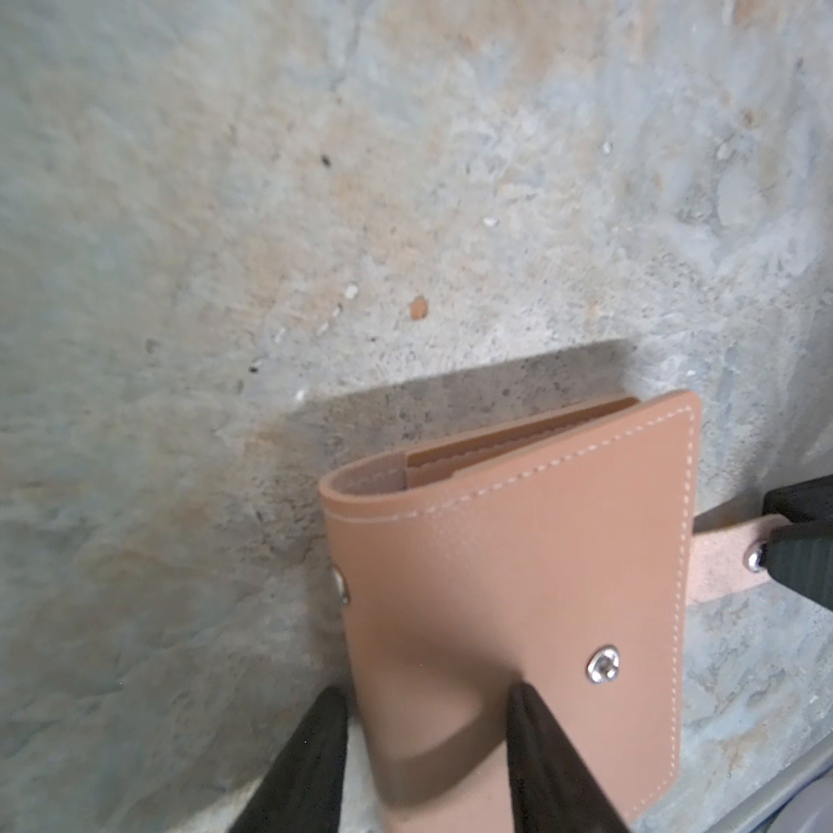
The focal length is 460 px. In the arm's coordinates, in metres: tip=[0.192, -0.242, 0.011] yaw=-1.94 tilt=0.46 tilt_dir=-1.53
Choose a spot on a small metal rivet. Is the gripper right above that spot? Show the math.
Small metal rivet: at (602, 669)
Going straight down, the gripper lands at: (421, 712)
Gap right in the image ≈ 0.040 m
Gap up in the image ≈ 0.002 m
Image right, in the arm's axes = (cos(yaw), sin(yaw)) = (cos(-1.94), sin(-1.94)) = (-0.361, -0.933)
Image up, in the arm's axes = (-sin(yaw), cos(yaw)) = (0.933, -0.361)
Move = gap right · image right + gap up · image up = 0.040 · (-0.361, -0.933) + 0.002 · (0.933, -0.361) = (-0.013, -0.038) m
Goal = tip + move = (0.192, -0.242) + (-0.013, -0.038) = (0.179, -0.280) m
Length of the move = √((-0.013)² + (-0.038)²) = 0.040 m
Lined up (within 0.02 m)? 0.040 ≥ 0.02, so no
